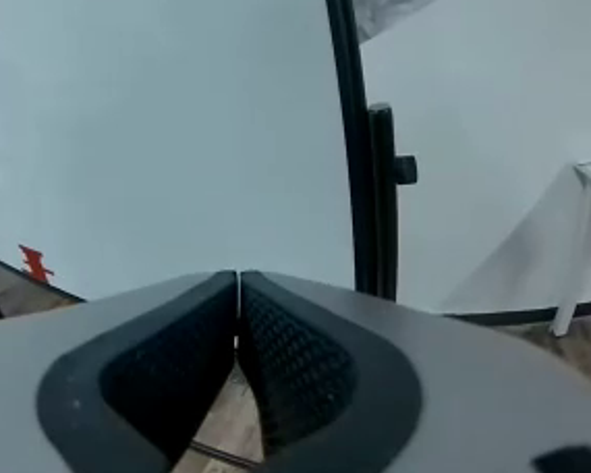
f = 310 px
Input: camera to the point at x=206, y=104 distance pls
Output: The depth is 279 mm.
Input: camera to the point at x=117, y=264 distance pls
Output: The depth is 446 mm.
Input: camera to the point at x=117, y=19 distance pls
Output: The depth is 246 mm.
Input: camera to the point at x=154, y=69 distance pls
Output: The depth is 270 mm.
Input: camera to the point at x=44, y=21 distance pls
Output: The depth is 264 mm.
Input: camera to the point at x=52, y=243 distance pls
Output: The depth is 490 mm.
